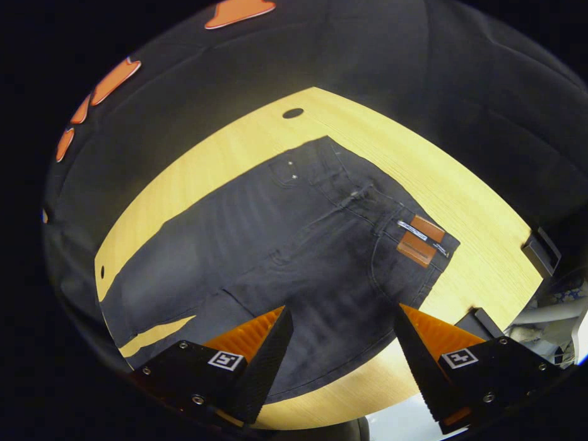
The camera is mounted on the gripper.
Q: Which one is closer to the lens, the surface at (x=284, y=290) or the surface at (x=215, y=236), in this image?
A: the surface at (x=284, y=290)
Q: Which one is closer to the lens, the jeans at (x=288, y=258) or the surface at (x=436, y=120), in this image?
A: the jeans at (x=288, y=258)
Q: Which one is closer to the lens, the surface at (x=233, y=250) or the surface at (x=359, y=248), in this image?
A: the surface at (x=359, y=248)
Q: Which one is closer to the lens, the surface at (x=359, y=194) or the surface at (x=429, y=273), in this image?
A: the surface at (x=429, y=273)
